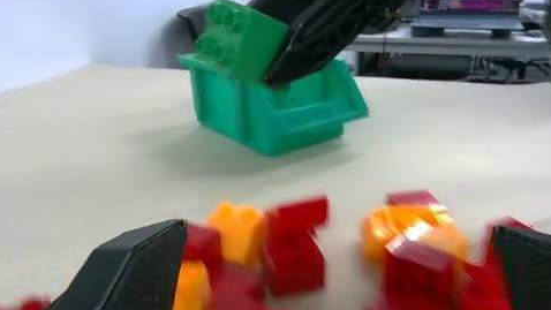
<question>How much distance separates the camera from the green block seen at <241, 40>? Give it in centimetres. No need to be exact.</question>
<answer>22 centimetres.</answer>
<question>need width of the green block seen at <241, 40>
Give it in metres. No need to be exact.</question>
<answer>0.04 metres.</answer>
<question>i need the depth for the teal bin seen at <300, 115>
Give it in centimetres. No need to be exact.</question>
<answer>46 centimetres.</answer>
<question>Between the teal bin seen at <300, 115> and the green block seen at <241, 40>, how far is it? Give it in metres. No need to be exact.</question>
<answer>0.24 metres.</answer>
